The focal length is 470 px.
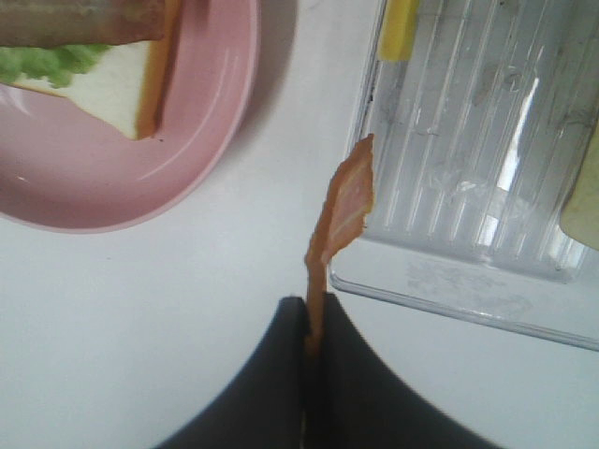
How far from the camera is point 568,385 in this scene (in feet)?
0.867

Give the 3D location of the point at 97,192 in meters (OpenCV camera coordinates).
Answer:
(-0.109, -0.008, 0.254)

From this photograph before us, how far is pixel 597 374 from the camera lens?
10.22 inches

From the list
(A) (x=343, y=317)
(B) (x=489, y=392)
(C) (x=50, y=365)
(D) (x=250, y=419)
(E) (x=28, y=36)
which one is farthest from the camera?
(C) (x=50, y=365)

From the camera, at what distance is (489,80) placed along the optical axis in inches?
8.65

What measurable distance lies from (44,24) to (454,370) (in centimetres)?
27.3

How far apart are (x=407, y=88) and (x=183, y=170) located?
11.7 centimetres

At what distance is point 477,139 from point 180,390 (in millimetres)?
234

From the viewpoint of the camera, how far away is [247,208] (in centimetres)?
25.7

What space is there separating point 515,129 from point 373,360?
0.178m

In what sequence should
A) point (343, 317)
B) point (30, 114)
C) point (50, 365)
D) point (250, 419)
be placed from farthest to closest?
point (50, 365) → point (30, 114) → point (343, 317) → point (250, 419)

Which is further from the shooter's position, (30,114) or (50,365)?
(50,365)

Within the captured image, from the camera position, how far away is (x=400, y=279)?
9.08 inches

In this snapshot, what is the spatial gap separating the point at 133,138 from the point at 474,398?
237mm

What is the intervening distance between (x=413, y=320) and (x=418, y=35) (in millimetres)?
151

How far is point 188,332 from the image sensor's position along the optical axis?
0.945 feet

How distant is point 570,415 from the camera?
270mm

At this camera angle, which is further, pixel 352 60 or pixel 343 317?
pixel 352 60

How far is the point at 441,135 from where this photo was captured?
0.230m

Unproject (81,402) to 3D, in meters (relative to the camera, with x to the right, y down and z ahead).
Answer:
(-0.146, 0.131, 0.318)

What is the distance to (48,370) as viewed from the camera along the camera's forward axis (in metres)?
0.313

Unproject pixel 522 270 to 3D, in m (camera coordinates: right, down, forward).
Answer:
(0.117, 0.033, 0.247)

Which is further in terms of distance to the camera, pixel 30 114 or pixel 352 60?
pixel 30 114
